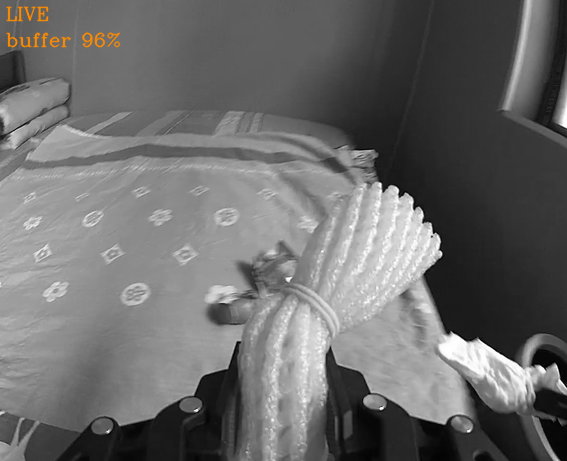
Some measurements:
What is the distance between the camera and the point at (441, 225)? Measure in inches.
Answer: Its depth is about 42.3 in.
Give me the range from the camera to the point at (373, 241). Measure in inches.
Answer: The camera is 4.3 in from the point at (373, 241).
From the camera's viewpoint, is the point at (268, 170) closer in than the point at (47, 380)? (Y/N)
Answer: N
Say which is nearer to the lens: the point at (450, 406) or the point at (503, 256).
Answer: I'd say the point at (450, 406).
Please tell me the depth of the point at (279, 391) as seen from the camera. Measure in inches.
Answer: Around 2.9 in.
